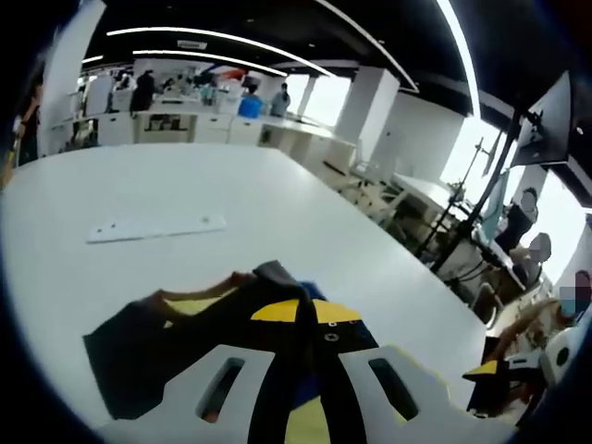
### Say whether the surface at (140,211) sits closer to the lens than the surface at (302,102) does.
yep

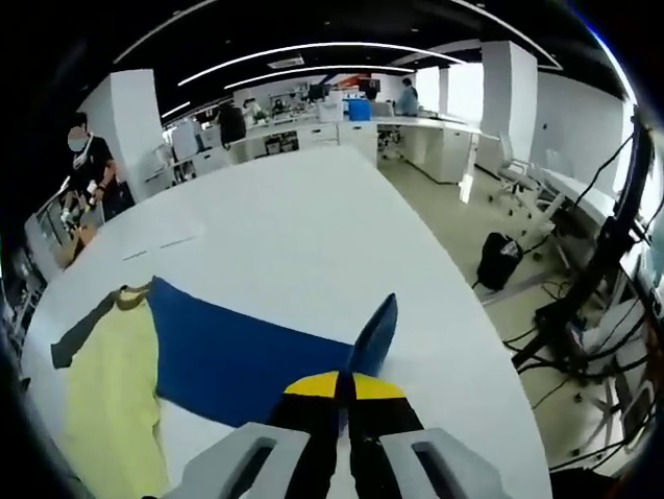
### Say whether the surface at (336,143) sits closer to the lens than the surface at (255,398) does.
nope

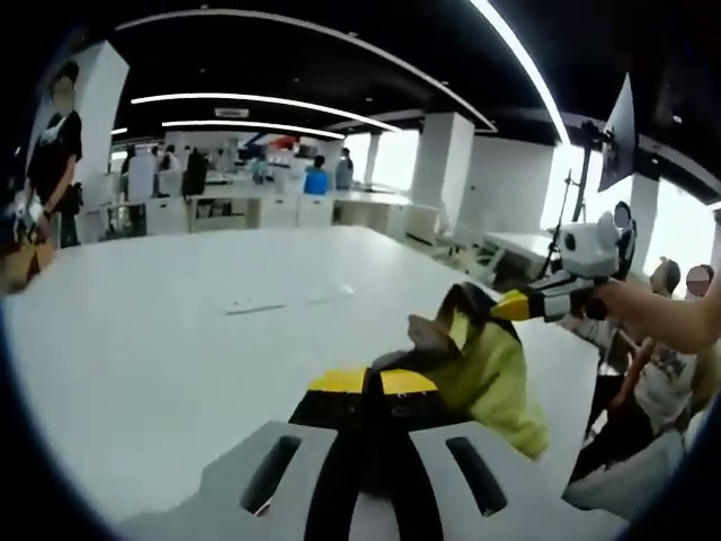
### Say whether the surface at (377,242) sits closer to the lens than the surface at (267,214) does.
yep

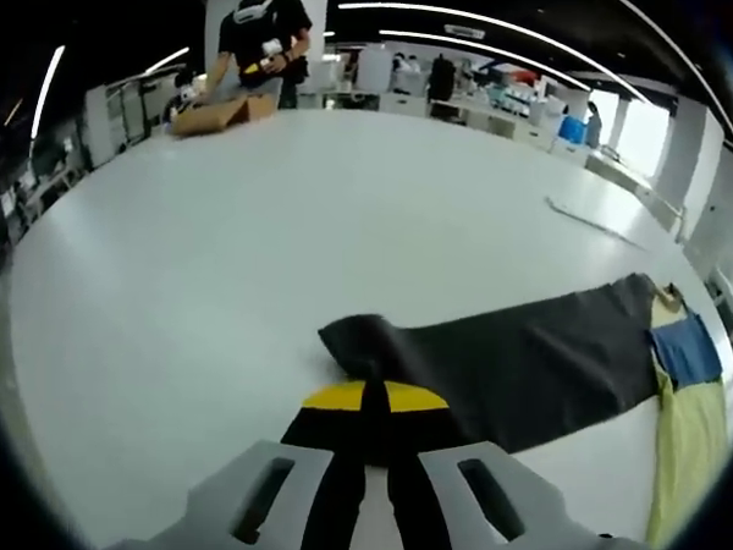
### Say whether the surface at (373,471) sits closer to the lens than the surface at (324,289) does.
yep

